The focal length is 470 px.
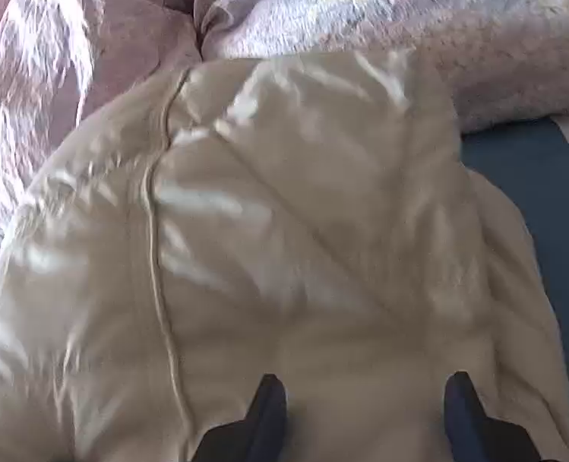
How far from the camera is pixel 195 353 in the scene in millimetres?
137

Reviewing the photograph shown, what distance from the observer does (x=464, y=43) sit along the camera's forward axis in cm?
25.0

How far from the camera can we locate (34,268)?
0.175m

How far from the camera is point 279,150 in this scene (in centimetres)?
16.9

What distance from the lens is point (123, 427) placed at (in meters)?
0.128

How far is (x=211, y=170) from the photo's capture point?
0.169m

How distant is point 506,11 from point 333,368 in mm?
228

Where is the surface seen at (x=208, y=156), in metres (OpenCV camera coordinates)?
(-0.029, -0.028, 0.174)

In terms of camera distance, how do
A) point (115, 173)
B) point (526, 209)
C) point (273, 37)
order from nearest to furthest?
point (115, 173), point (526, 209), point (273, 37)

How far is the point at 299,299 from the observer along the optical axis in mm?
138

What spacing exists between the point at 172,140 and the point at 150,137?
0.013 metres

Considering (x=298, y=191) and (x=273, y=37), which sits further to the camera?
(x=273, y=37)

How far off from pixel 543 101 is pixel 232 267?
0.750 ft

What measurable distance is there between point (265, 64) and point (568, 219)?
17.3 centimetres

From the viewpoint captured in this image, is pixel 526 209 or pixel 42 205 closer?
pixel 42 205

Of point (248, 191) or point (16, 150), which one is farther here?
point (16, 150)

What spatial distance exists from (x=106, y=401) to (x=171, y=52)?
29.7cm

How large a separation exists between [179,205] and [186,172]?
1.5 cm

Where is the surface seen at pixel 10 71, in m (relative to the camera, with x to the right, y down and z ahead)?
(-0.267, -0.155, 0.373)

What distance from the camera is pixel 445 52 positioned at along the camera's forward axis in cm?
25.8

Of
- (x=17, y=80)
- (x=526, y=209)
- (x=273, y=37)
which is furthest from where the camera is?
(x=17, y=80)

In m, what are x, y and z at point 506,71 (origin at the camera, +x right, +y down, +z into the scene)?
(0.130, -0.100, 0.249)

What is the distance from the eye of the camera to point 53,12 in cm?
34.0
